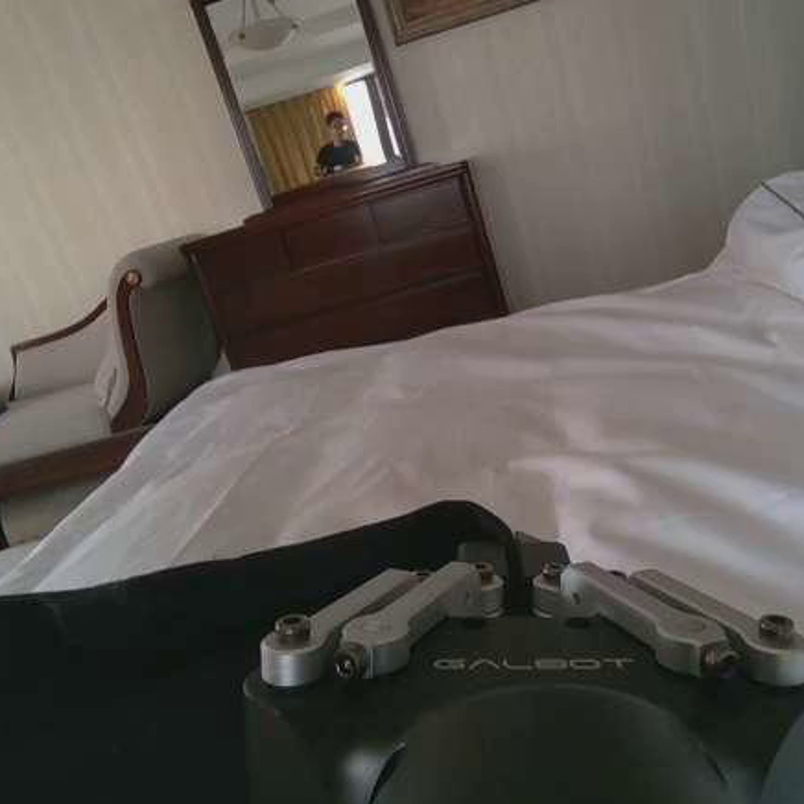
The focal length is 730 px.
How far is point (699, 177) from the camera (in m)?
3.094
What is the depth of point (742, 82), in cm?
296.0
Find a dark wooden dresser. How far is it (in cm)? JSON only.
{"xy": [354, 264], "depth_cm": 279.8}
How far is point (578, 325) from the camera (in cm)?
114.9
